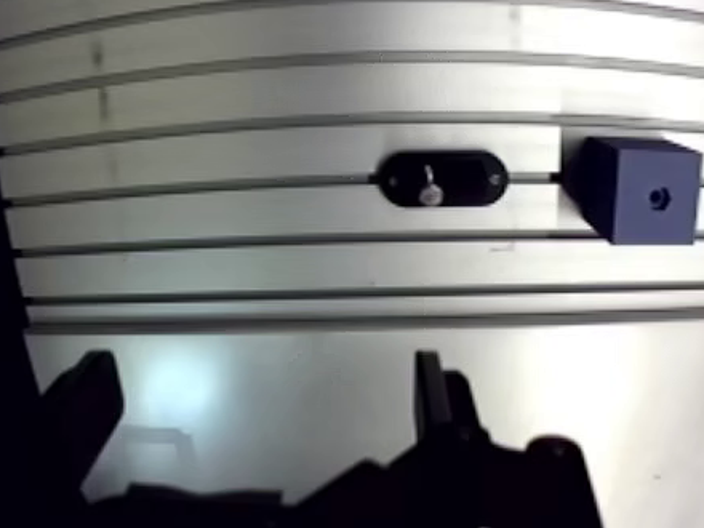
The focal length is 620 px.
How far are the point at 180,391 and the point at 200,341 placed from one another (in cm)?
6.1

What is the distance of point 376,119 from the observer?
1.609 feet

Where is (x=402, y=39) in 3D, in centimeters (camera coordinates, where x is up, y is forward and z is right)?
(17.8, 46.1, 3.9)

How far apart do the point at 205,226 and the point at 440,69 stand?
0.24m

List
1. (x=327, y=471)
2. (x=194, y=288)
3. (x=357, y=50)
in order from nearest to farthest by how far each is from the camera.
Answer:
1. (x=357, y=50)
2. (x=194, y=288)
3. (x=327, y=471)

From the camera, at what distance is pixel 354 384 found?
55.0 cm

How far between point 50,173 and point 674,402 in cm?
64.2

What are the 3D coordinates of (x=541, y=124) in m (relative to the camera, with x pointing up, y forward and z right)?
(0.117, 0.482, 0.156)

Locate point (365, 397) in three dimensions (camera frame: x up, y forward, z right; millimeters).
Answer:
(-122, 554, 12)

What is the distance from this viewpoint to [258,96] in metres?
0.48

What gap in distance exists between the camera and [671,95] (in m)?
0.46

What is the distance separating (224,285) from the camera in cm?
53.6

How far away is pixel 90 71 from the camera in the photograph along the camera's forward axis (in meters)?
0.47

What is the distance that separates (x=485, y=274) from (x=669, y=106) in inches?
8.78

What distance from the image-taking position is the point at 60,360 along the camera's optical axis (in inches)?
21.84

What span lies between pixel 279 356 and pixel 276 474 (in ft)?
0.45

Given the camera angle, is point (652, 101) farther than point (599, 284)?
No

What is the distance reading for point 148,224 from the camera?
519mm

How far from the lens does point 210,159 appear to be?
49.9 cm

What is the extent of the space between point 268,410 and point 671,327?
1.285ft

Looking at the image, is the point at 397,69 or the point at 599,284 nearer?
the point at 397,69

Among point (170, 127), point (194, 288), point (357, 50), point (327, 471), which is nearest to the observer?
point (357, 50)
